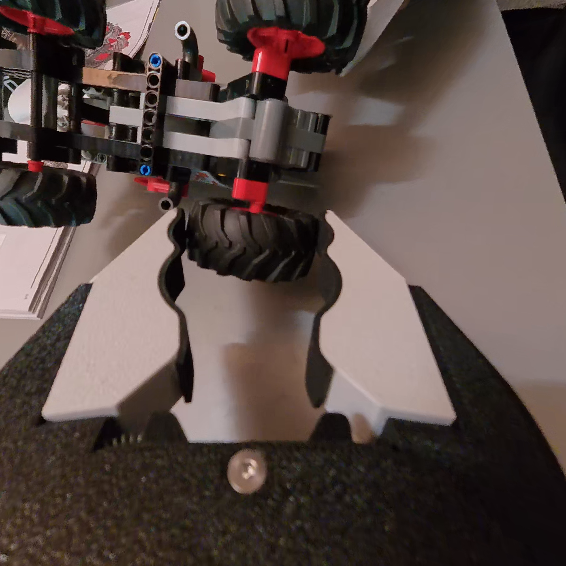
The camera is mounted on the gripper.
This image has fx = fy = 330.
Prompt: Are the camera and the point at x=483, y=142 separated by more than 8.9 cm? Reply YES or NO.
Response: YES

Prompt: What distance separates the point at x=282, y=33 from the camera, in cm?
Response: about 11.7 cm

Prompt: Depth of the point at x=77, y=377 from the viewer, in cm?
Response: about 6.6 cm

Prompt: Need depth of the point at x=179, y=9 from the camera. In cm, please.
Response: about 30.9 cm

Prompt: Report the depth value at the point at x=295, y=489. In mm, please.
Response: about 52 mm

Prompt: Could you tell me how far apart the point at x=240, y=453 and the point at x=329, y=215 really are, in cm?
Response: about 9.3 cm

